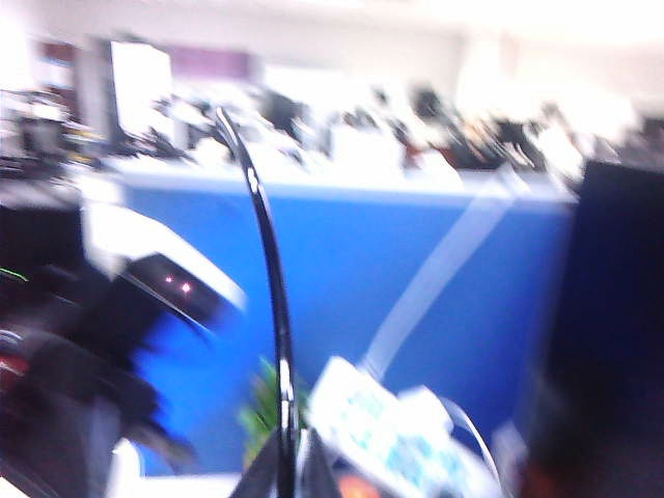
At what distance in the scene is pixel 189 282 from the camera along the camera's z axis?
0.251 meters

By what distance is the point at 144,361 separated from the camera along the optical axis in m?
0.260

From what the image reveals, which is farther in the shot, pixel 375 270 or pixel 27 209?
pixel 375 270

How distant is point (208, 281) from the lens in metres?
0.257

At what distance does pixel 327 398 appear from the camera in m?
0.634

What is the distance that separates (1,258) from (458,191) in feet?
1.597

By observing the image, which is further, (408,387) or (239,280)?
(408,387)

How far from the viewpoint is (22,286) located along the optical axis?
274mm

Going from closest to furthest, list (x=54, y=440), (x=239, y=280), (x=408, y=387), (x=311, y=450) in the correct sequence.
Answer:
(x=311, y=450)
(x=54, y=440)
(x=239, y=280)
(x=408, y=387)

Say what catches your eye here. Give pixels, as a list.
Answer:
- slim temple (271,310)

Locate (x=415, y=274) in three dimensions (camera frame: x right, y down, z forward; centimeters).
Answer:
(10.4, 3.6, 63.4)

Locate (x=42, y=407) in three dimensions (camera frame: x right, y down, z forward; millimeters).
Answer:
(-131, 71, 210)

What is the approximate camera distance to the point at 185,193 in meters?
0.562

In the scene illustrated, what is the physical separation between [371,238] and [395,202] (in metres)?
0.054

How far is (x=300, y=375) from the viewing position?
2.171 ft

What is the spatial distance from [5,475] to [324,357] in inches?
18.91

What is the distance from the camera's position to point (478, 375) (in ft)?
2.319

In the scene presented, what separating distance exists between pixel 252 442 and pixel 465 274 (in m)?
0.360
